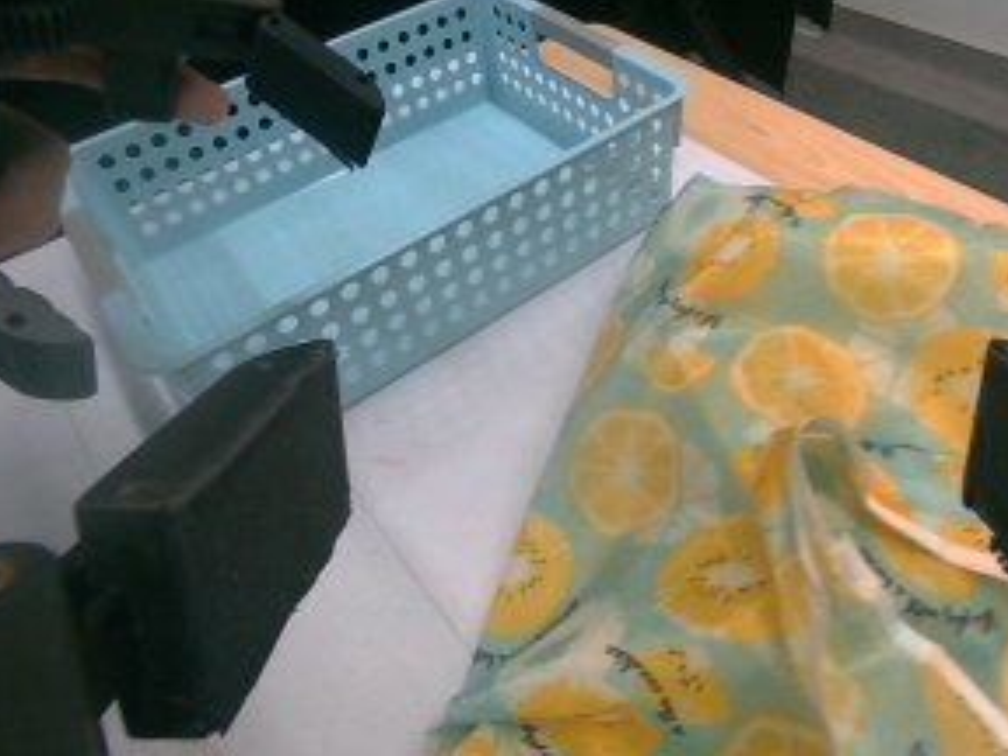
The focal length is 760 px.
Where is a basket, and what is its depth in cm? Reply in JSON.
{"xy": [257, 250], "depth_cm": 46.8}
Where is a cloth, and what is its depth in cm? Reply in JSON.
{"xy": [761, 603], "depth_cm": 22.7}
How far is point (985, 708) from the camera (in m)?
0.201
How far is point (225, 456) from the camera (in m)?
0.066
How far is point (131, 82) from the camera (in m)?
0.206
